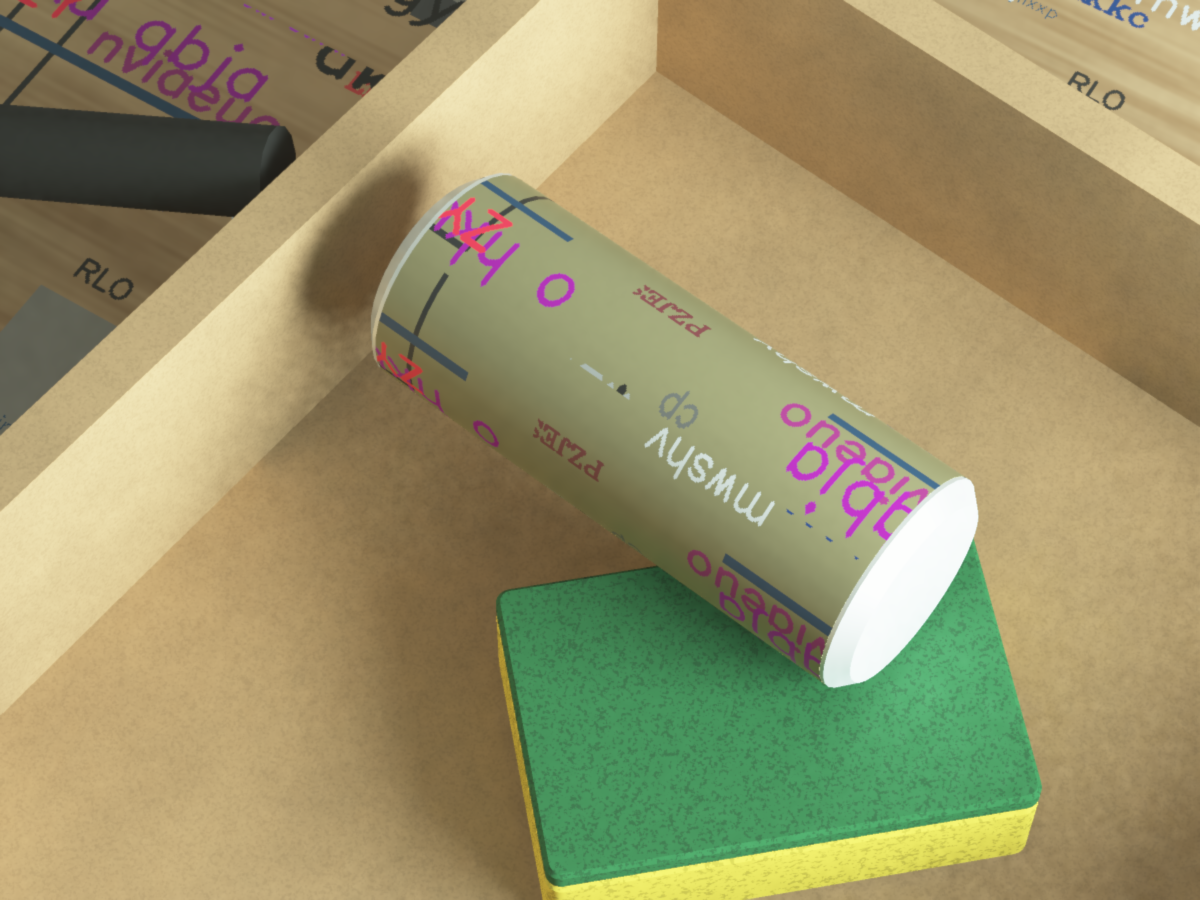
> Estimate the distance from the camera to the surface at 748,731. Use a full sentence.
The z-distance from the camera to the surface at 748,731 is 0.676 m.
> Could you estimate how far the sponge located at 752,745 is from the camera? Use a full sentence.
The sponge located at 752,745 has a depth from the camera of 0.675 m.
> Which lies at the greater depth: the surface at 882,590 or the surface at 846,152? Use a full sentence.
Comparing the surface at 846,152 and the surface at 882,590, the more distant object is the surface at 846,152.
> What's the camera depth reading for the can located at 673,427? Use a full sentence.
The can located at 673,427 sits 0.657 m from the camera.
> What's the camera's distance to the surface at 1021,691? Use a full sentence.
In this image, the depth of the surface at 1021,691 is roughly 0.716 m.
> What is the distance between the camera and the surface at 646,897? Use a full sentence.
The camera sees the surface at 646,897 at a depth of 0.677 m.
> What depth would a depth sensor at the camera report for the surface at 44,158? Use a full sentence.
Seen from the camera, the surface at 44,158 lies at a depth of 0.718 m.
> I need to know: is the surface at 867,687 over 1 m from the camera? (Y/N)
N
